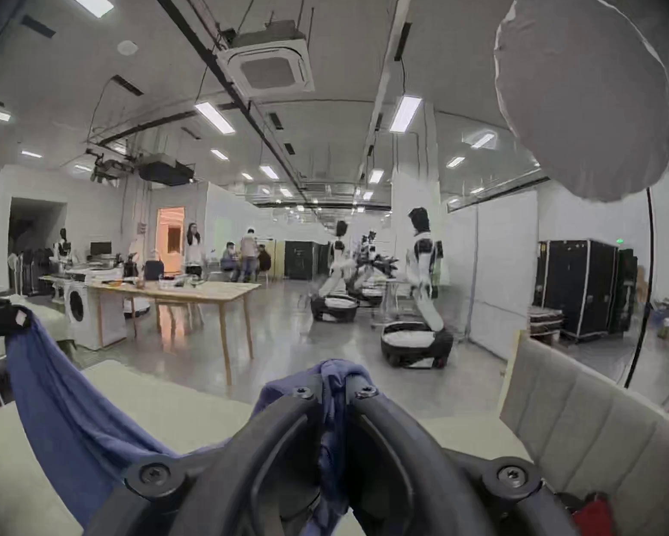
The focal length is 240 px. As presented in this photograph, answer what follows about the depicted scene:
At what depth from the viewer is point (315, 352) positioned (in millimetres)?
2556

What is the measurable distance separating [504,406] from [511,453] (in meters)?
0.23

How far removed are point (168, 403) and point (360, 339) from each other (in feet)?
8.09

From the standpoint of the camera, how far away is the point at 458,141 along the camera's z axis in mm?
6008

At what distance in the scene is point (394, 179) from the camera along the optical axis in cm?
571.7

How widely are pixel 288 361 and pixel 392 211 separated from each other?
448.6cm

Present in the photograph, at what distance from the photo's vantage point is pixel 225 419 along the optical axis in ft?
2.41

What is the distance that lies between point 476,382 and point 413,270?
1196 millimetres

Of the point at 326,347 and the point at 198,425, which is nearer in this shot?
the point at 198,425

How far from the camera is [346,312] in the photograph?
3594 mm

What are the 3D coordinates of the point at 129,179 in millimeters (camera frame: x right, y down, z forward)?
(-6160, -2704, 5311)

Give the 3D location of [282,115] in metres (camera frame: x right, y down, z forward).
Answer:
(-1.445, -4.240, 5.854)

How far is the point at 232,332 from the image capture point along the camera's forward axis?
3025mm

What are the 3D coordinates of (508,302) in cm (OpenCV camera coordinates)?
(182.6, 35.2, 211.6)

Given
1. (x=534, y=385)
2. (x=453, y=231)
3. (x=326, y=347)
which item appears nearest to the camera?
(x=534, y=385)

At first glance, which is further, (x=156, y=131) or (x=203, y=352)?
(x=156, y=131)

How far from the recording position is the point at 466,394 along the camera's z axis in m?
1.63

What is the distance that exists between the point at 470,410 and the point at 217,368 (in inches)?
85.56

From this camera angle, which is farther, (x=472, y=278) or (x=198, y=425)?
(x=472, y=278)

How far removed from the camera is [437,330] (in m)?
2.19

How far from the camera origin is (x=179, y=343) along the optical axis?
2.41m

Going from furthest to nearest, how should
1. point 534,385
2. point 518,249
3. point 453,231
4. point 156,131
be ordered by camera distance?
point 156,131 → point 453,231 → point 518,249 → point 534,385

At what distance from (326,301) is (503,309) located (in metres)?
2.40
